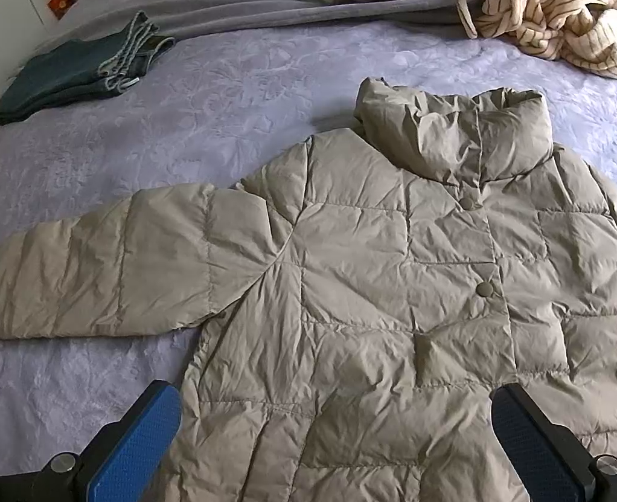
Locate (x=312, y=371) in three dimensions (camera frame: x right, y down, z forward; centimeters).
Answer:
(0.2, 9.4, 28.3)

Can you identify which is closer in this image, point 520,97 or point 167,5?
point 520,97

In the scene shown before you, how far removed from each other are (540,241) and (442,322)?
14.0 cm

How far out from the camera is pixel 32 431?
28.1 centimetres

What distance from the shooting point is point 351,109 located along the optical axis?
1.486ft

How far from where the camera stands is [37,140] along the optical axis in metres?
0.516

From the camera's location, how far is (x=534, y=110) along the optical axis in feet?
1.106

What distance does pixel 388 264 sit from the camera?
0.326 meters

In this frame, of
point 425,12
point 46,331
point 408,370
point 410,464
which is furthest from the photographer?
point 425,12

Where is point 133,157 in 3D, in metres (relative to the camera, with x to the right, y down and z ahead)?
(-0.234, -0.126, 0.449)

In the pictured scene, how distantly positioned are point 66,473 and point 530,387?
297mm

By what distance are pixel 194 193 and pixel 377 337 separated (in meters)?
0.237

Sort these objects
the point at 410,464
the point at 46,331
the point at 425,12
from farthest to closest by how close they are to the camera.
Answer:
the point at 425,12 > the point at 46,331 > the point at 410,464

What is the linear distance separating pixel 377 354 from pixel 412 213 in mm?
144

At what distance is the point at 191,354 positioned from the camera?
31.9cm

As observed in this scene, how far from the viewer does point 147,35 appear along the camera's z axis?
0.595 metres

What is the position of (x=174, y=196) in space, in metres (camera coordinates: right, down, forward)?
(-0.143, -0.060, 0.377)

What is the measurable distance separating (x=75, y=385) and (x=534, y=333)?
43.6 cm

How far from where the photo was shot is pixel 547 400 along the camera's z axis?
0.228 metres

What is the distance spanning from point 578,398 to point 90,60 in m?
0.868

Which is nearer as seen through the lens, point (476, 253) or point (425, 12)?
point (476, 253)

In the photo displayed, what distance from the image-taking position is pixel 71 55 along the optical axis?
0.590 m

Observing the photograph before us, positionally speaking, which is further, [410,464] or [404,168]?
[404,168]
